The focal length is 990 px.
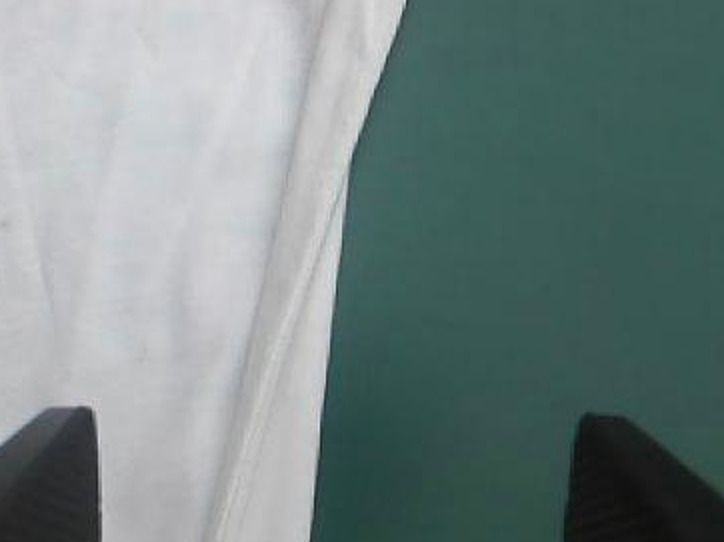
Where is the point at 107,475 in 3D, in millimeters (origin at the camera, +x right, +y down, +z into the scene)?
(-76, 61, 296)

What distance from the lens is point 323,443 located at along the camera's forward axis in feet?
1.020

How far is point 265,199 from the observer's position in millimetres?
317

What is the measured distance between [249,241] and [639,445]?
21.6 centimetres

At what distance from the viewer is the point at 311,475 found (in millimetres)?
304

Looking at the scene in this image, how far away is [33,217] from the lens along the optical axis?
0.301 m

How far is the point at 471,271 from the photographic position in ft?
1.053

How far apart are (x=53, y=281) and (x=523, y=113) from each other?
0.527ft

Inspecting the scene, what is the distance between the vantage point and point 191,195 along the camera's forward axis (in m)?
0.314

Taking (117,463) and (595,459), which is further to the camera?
(117,463)

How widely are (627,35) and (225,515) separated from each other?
0.664 feet

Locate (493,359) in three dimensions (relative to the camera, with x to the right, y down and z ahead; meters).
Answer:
(0.042, 0.028, 0.318)

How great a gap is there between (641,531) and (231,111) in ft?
0.797

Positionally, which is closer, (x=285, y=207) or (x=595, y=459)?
(x=595, y=459)

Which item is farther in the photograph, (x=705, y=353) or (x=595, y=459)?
(x=705, y=353)

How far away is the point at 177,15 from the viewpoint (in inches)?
12.68

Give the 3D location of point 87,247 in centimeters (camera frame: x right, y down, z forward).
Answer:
(-8.6, -0.7, 30.4)

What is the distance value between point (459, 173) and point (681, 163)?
73 mm

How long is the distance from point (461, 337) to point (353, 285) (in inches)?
1.50

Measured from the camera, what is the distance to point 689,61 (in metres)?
0.333

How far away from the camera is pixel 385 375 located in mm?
315
